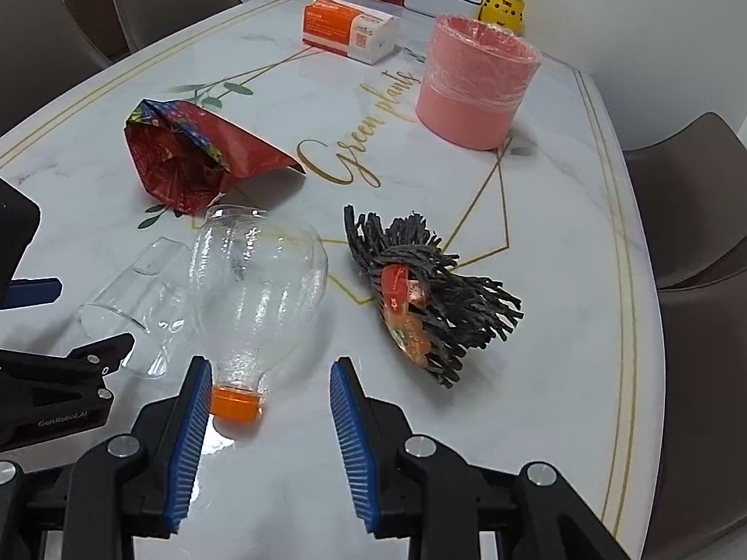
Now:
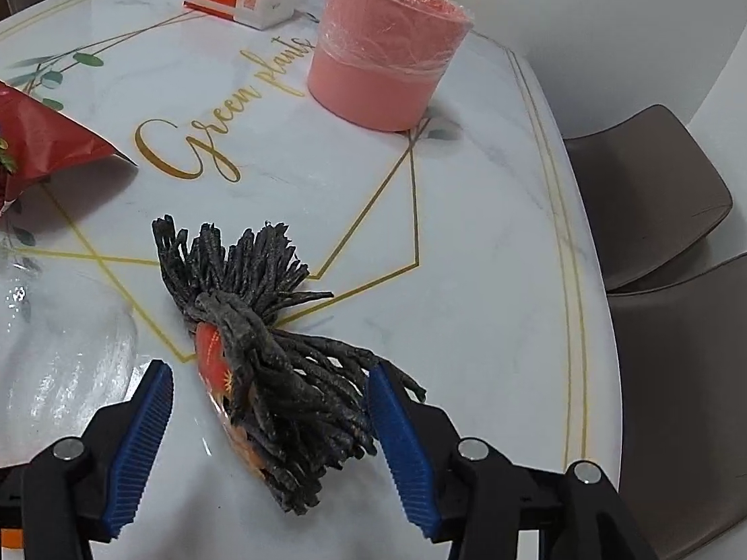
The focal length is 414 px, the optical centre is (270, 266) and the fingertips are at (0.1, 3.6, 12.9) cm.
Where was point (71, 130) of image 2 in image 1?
[259, 144]
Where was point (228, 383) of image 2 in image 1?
[412, 293]
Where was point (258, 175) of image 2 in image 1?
[393, 183]
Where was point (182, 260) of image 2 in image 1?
[362, 234]
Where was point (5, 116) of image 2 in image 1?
[212, 131]
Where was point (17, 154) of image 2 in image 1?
[227, 159]
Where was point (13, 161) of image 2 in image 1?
[227, 164]
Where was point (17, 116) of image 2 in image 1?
[219, 131]
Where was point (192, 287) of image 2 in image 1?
[370, 251]
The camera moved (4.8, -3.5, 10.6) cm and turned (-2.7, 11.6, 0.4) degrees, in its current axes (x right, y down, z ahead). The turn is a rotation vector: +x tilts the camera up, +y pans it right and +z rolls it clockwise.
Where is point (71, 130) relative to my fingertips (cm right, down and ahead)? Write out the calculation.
Match in image 1: (259, 144)
Lens distortion: too large to triangulate
Depth by eye ≈ 23.3 cm
Right of the camera ≈ -12.7 cm
Down from the camera ≈ -8.7 cm
Offset = (right, down, depth) - fingertips = (-12.7, -8.7, 23.3) - (0.1, 3.6, 12.9) = (-12.8, -12.3, 10.4) cm
Is that point where the fingertips would close? no
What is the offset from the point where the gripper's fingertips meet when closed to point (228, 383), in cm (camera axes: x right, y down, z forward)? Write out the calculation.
Match in image 1: (412, 293)
Lens distortion: small
With the camera's turn undone = (412, 293) rotated by (2.7, -11.6, -0.4) degrees = (323, 272)
Disparity in y = 272 - 383 = -111 px
Pixels from centre = 272 - 266 = 6 px
Depth = (focal length · move down - pixels from centre · move ahead) / disparity = (414 · (-3.5) - 6 · 10.6) / (-111) = (-1449 - 63.6) / (-111) = -1512.6 / (-111) = 13.6 cm
Right of the camera ≈ -1.4 cm
Down from the camera ≈ 4.0 cm
Offset = (right, down, depth) - fingertips = (-1.4, 4.0, 13.6) - (0.1, 3.6, 12.9) = (-1.5, 0.4, 0.7) cm
Is that point where the fingertips would close? maybe
